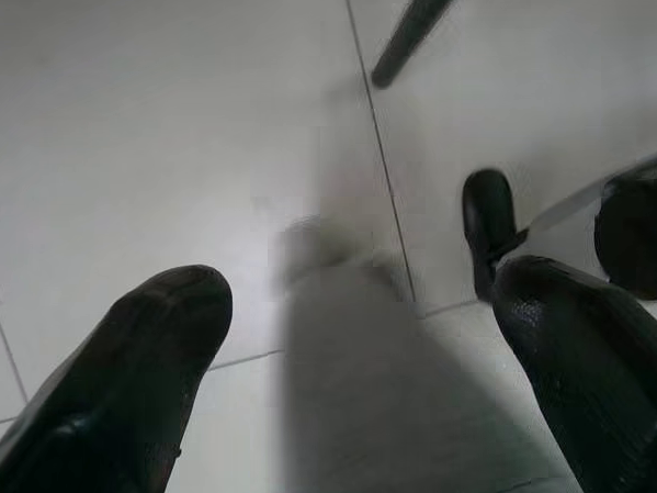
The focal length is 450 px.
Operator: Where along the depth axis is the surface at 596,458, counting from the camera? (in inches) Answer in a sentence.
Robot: The camera is separated from the surface at 596,458 by 2.7in.
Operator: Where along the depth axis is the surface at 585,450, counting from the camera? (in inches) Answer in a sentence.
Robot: The camera is separated from the surface at 585,450 by 2.9in.
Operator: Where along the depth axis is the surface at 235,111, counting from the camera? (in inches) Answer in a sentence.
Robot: The camera is separated from the surface at 235,111 by 22.8in.
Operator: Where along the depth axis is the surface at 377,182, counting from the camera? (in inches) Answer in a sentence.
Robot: The camera is separated from the surface at 377,182 by 23.7in.
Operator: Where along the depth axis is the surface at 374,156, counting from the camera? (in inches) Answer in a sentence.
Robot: The camera is separated from the surface at 374,156 by 23.5in.
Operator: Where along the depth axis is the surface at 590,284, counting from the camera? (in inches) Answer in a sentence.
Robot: The camera is separated from the surface at 590,284 by 3.0in.
